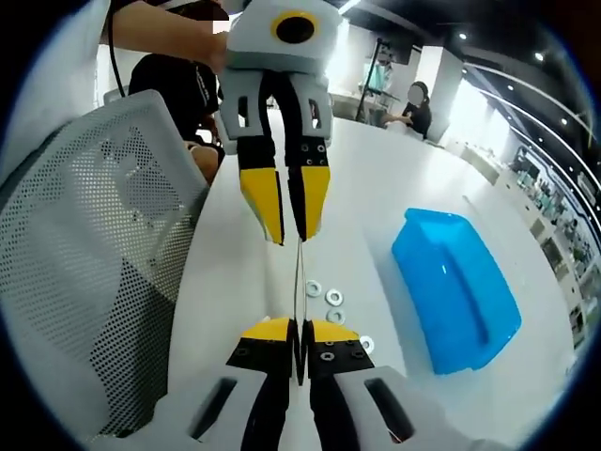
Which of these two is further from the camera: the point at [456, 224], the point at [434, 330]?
point at [456, 224]

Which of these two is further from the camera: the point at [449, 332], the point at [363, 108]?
point at [363, 108]

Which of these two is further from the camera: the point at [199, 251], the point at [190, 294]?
point at [199, 251]

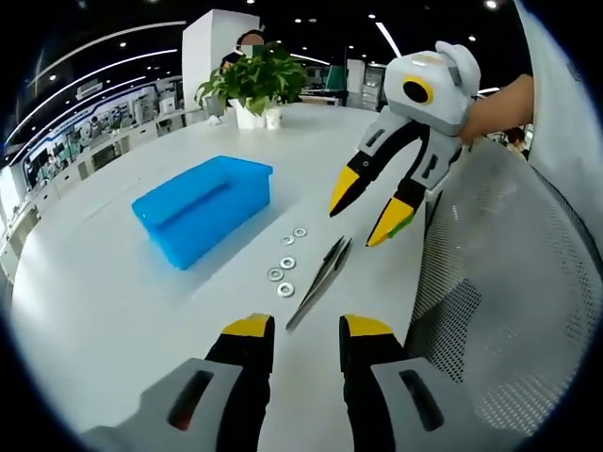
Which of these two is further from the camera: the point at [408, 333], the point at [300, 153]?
point at [300, 153]

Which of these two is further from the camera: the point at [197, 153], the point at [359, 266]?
point at [197, 153]

